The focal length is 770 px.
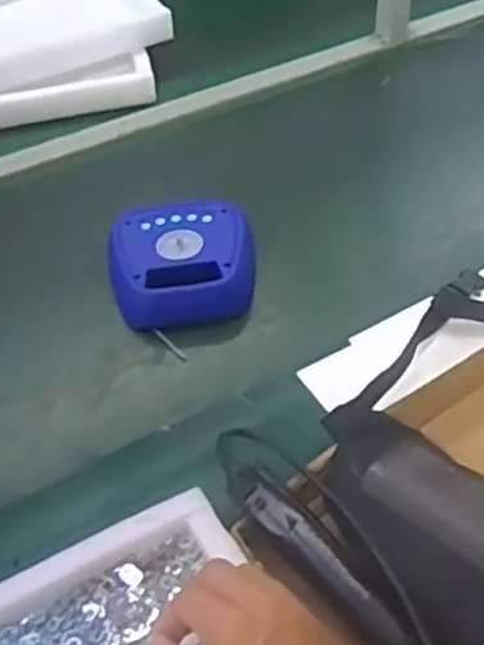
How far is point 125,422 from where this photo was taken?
744mm

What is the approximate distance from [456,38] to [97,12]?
63.0cm

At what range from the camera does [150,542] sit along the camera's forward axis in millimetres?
588

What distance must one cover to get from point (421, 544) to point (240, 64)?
1.000 meters

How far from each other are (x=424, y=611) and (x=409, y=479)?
0.095m

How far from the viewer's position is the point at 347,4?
1.365 m

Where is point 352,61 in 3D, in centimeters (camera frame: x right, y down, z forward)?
(17.9, -42.5, 122.9)

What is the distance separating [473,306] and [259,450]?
299 millimetres

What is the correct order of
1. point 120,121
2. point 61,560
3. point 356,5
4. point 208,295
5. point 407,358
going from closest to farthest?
point 61,560 → point 407,358 → point 208,295 → point 120,121 → point 356,5

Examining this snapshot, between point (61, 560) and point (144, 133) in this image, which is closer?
point (61, 560)

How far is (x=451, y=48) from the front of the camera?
4.093 feet

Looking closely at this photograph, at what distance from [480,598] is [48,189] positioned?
2.703 ft

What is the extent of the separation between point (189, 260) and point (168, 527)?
32.9 cm

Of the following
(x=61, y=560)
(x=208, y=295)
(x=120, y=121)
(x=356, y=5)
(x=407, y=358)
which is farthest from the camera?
(x=356, y=5)

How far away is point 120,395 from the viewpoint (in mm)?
756

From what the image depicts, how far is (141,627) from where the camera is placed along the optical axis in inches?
21.64

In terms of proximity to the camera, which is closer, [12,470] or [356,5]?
[12,470]

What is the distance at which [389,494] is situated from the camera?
594 millimetres

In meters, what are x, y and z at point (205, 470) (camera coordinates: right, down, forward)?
(-0.032, 0.127, 0.668)

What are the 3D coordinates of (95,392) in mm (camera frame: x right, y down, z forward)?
(-143, 68, 758)

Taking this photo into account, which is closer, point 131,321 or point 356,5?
point 131,321

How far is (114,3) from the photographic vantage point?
137.3 cm

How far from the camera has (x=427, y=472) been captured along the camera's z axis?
598mm
